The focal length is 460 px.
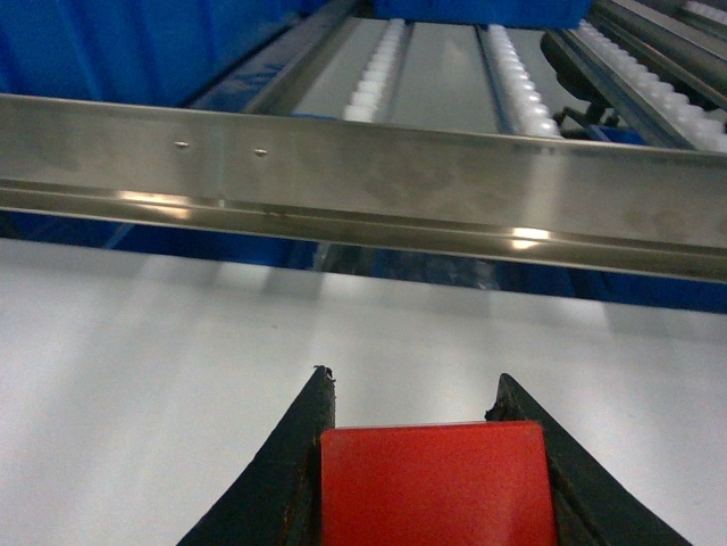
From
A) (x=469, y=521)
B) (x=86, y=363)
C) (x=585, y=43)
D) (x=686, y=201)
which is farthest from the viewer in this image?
(x=585, y=43)

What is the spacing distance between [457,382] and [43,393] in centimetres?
33.4

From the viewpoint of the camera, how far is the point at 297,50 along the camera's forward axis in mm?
452

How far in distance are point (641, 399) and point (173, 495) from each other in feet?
1.206

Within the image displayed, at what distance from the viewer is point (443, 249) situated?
317 mm

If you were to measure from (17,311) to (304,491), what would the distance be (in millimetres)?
471

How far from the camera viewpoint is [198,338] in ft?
1.299

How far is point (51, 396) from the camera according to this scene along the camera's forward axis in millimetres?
360

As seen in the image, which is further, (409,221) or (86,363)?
(86,363)

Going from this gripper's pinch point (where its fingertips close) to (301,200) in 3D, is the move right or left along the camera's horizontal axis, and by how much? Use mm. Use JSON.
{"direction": "left", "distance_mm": 57}

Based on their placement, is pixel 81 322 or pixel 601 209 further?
pixel 81 322

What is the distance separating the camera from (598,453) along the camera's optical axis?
332 mm

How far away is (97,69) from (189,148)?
0.075m

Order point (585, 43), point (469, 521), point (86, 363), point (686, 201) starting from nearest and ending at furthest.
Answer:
point (469, 521) < point (686, 201) < point (86, 363) < point (585, 43)

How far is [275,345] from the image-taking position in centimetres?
39.2

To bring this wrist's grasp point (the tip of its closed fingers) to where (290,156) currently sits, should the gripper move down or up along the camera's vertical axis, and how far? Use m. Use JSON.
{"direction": "up", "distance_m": 0.104}

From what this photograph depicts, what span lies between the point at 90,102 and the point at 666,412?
47.4cm

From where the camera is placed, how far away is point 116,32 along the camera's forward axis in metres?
0.279

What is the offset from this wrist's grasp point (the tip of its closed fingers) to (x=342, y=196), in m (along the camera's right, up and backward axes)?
(-0.029, 0.080, -0.202)

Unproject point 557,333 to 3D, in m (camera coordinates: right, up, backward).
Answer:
(0.167, -0.047, -0.412)

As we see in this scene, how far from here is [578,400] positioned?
1.208ft

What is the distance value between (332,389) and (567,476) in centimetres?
4.3

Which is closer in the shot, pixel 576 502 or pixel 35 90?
pixel 576 502

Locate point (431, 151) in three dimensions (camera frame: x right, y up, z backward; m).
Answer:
(0.036, 0.080, -0.280)

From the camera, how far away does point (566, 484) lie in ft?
0.211

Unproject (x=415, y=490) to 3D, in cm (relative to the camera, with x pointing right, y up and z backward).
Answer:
(0.6, -2.9, -6.3)

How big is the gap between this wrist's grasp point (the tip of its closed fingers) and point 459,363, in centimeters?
29.5
